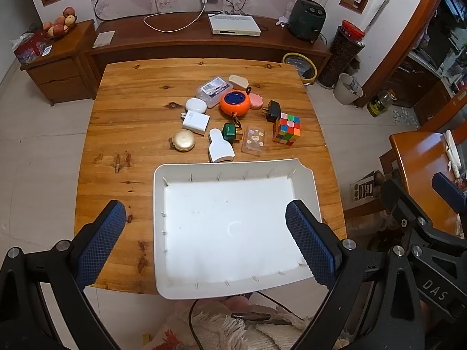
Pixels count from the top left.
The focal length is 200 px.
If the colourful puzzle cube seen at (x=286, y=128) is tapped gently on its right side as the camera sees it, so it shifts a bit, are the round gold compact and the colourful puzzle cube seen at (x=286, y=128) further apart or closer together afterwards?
closer together
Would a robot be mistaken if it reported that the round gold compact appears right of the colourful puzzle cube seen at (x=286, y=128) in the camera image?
yes
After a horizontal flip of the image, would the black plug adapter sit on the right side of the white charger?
no
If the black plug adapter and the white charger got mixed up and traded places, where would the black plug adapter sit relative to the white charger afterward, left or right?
left
